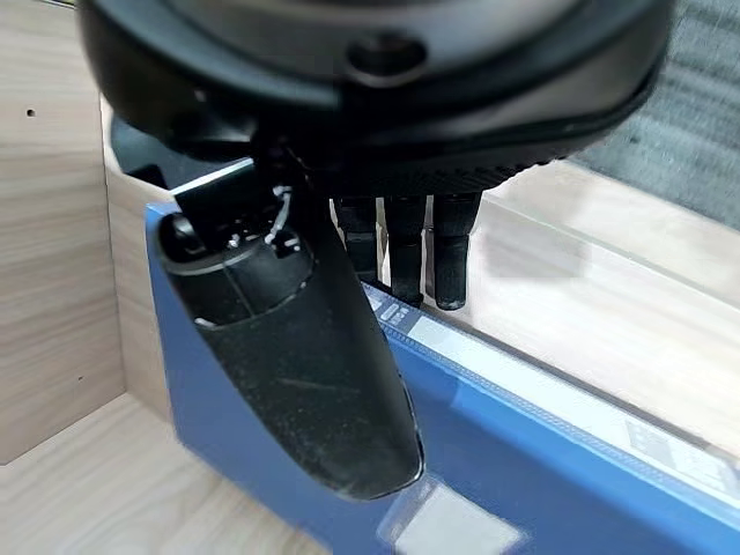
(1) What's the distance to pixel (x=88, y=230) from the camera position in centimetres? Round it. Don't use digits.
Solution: twenty-eight centimetres
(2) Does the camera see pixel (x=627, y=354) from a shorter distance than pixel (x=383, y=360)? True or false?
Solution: false
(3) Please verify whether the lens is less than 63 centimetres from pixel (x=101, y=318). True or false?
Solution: true
